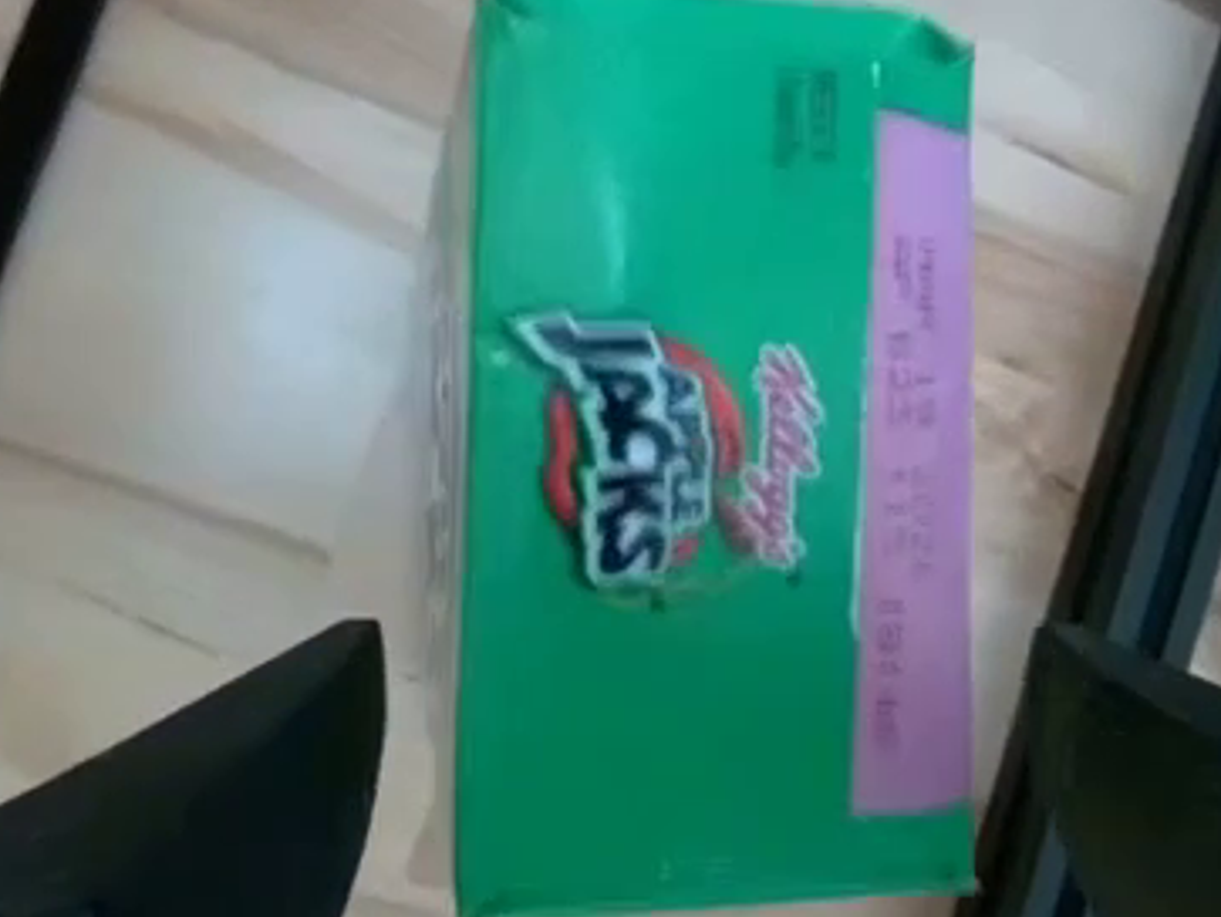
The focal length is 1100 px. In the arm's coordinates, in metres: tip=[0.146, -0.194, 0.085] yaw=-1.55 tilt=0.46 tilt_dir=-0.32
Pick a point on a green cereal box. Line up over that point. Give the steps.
Green cereal box: pixel (706, 197)
Where the gripper would land: (717, 673)
Gap right in the image ≈ -0.009 m
Gap up in the image ≈ 0.037 m
Image right, in the arm's axes = (cos(yaw), sin(yaw)) = (cos(-1.55), sin(-1.55)) = (0.021, -1.000)
Image up, in the arm's axes = (-sin(yaw), cos(yaw)) = (1.000, 0.021)
Move = gap right × image right + gap up × image up = -0.009 × (0.021, -1.000) + 0.037 × (1.000, 0.021) = (0.037, 0.010) m
Target = tip + move = (0.146, -0.194) + (0.037, 0.010) = (0.183, -0.184) m
Distance to move = √(0.037² + 0.010²) = 0.038 m
Lined up before moving (within 0.02 m)? 0.038 ≥ 0.02, so no
